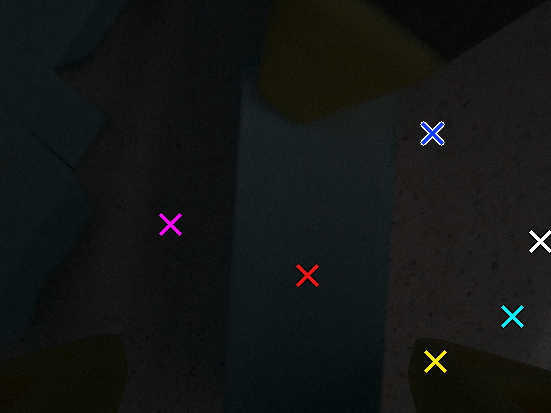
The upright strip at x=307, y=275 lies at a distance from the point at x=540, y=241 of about 14.4 centimeters.
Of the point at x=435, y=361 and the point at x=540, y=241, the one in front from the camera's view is the point at x=435, y=361.
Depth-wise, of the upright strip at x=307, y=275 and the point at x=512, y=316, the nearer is the upright strip at x=307, y=275.
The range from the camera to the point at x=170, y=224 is 21.5 centimeters.
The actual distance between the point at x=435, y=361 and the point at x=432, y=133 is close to 13.7 centimeters.
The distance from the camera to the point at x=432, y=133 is 19.2 centimeters.
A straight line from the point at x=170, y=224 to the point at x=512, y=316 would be 17.5 centimeters long.
